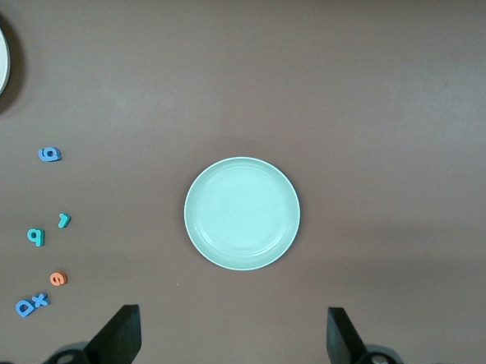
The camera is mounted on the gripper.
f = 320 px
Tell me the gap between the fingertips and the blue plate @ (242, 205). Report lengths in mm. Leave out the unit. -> 405
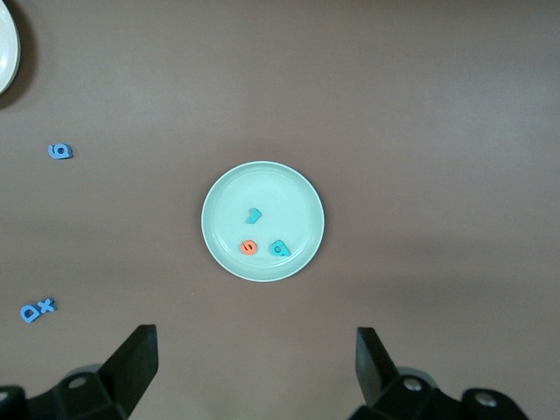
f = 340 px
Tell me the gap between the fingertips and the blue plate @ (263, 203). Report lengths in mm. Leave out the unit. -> 408
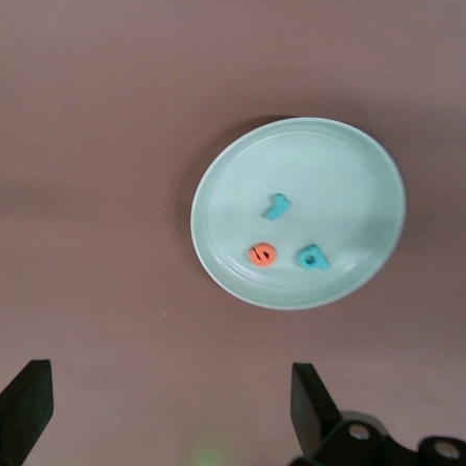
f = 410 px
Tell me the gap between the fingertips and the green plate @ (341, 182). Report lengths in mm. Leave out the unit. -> 281
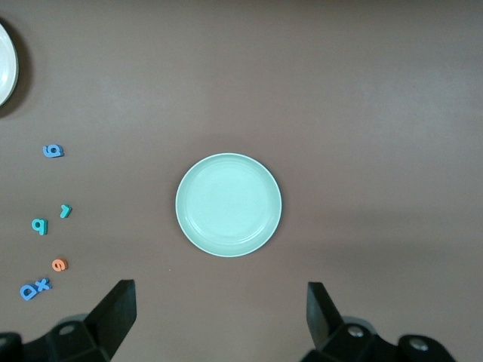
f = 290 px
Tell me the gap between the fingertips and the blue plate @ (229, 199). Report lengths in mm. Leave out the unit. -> 405
